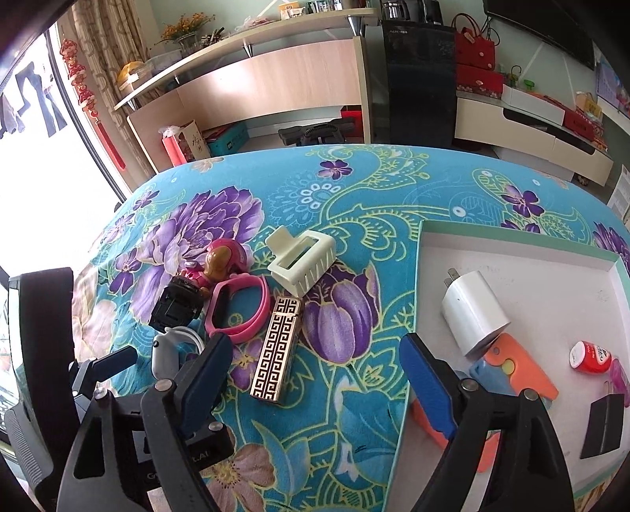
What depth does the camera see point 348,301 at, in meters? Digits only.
0.187
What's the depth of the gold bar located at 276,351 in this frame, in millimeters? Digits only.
157
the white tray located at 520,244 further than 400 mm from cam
No.
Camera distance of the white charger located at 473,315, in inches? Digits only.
4.6
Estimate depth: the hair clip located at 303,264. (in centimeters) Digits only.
17.9
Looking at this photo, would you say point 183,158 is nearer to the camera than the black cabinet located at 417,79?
No.
